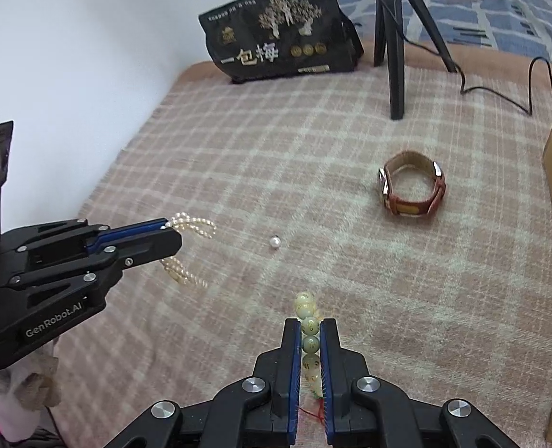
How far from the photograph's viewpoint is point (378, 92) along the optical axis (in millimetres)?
324

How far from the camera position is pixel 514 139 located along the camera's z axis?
0.215 m

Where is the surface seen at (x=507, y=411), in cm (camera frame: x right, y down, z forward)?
(14.4, 11.7, 11.3)

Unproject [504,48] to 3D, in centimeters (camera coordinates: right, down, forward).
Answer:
(37.4, -32.0, 32.2)

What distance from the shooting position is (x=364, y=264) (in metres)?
0.213

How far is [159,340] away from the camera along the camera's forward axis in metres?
0.253

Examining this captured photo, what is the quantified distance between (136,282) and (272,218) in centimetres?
17.4

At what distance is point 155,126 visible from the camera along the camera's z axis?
51.0cm

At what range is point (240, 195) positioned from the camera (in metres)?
0.309

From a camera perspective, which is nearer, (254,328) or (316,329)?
(316,329)

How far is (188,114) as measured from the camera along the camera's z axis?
1.566ft

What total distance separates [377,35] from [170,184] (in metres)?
0.339

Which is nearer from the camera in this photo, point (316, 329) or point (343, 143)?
point (316, 329)

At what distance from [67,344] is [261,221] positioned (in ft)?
1.094

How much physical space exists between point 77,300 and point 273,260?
0.539 ft

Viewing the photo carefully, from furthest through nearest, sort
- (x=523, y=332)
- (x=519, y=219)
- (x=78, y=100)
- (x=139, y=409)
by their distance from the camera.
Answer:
(x=78, y=100) → (x=139, y=409) → (x=519, y=219) → (x=523, y=332)

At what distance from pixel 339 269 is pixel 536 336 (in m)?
0.160

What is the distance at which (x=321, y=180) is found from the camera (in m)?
0.276

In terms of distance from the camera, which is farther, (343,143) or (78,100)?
(78,100)

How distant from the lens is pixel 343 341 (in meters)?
0.189

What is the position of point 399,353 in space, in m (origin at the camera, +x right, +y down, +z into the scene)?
(0.080, 0.085, 0.168)

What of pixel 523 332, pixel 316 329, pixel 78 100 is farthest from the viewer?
pixel 78 100

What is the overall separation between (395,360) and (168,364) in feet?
0.641
